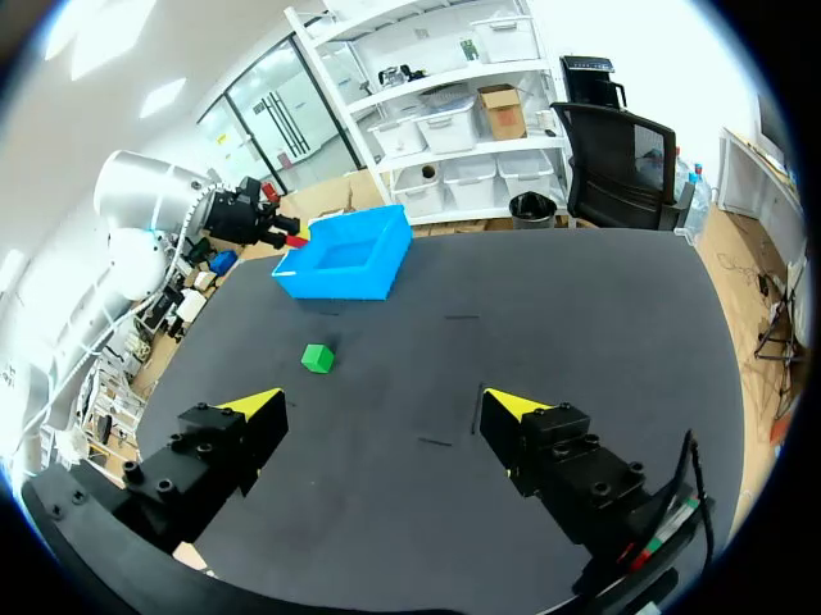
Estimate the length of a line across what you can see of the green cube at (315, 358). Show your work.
Real size ≈ 4.9 cm
Opposite edges: (300, 358), (335, 358)
Apparent size = 335 − 300 = 35 px
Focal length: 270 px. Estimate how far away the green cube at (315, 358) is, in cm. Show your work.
Distance = focal length × real size ÷ apparent size = 270 × 4.9 ÷ 35 = 37.8 cm
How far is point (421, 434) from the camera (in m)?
0.260
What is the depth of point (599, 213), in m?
0.788
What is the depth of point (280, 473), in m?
0.275
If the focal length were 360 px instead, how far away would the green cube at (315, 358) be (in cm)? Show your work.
Distance = focal length × real size ÷ apparent size = 360 × 4.9 ÷ 35 = 50.4 cm
